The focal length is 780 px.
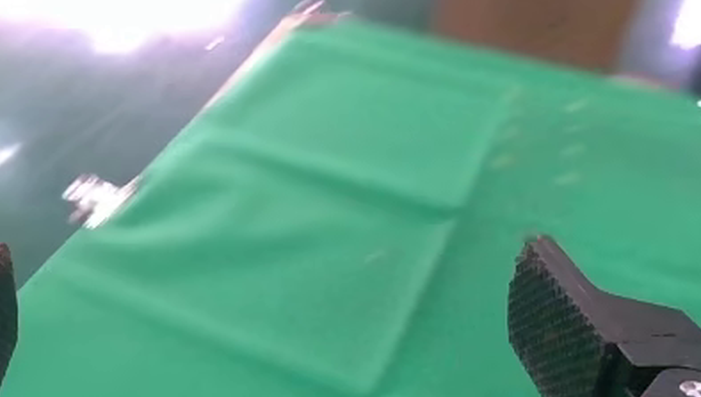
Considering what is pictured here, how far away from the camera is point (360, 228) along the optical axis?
79.0cm

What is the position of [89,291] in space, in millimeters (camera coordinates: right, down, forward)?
(-236, 84, 673)

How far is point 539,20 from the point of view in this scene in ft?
5.65

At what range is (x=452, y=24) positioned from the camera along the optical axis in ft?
5.77

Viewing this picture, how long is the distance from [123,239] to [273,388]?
0.723 feet

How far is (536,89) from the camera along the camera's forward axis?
3.417ft

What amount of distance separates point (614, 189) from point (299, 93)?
1.209 ft

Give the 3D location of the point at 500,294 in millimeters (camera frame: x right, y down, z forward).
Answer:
(134, 89, 748)

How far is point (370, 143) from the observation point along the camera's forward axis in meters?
0.90

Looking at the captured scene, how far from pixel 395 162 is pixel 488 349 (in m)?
0.26

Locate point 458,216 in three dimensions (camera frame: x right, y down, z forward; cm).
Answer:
(10.6, 1.9, 82.6)

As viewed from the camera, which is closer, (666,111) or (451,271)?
(451,271)

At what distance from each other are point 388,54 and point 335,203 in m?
0.32

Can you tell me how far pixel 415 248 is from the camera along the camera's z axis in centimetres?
78.1

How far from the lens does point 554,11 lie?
1.70m

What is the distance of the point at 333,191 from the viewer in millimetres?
828

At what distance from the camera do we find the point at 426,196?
33.22 inches

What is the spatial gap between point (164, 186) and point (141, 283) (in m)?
0.14

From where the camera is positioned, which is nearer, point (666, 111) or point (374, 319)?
point (374, 319)

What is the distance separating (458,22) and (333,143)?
94.7 centimetres
